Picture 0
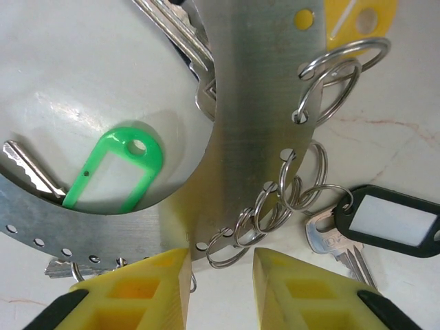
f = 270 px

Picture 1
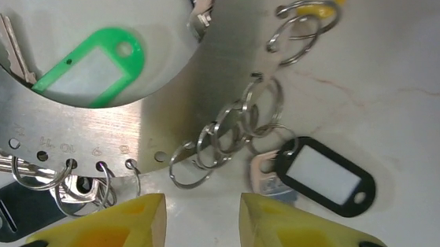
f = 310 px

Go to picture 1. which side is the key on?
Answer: left
